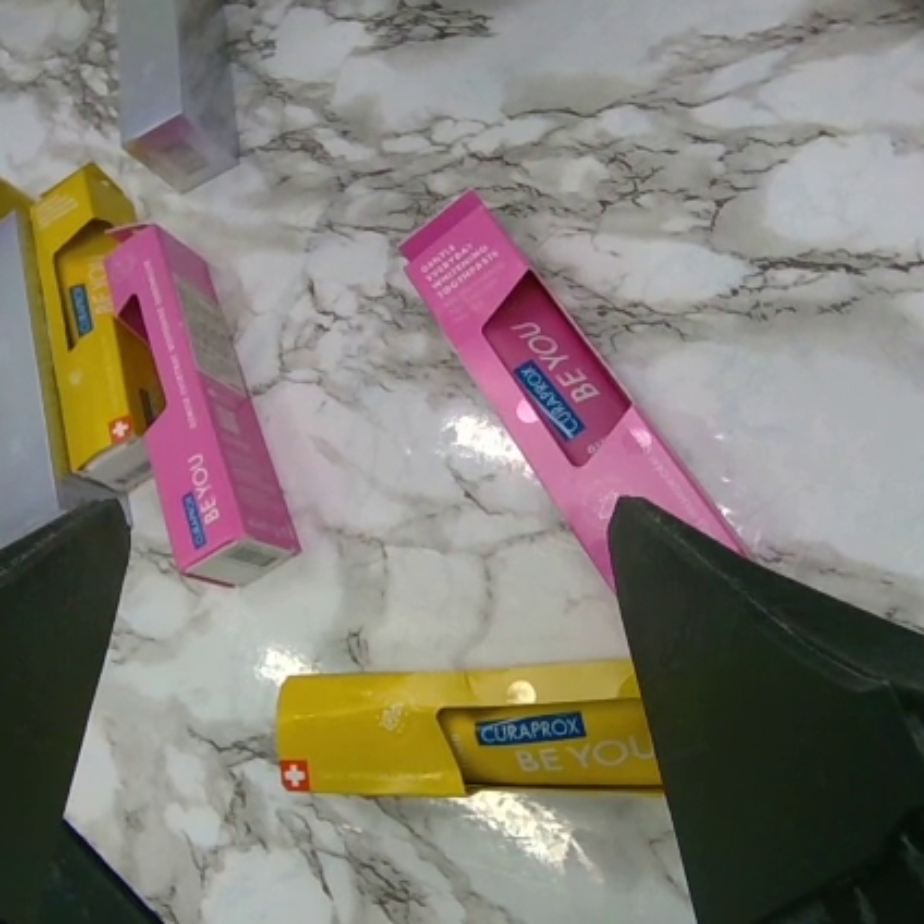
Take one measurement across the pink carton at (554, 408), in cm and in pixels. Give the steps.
Real span ≈ 3.9 cm
Edges: (515, 438), (607, 368)
Span in pixels = √((607 − 515)² + (438 − 368)²) = 116 px
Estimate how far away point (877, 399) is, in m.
0.26
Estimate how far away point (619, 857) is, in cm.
25.0
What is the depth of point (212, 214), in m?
0.42
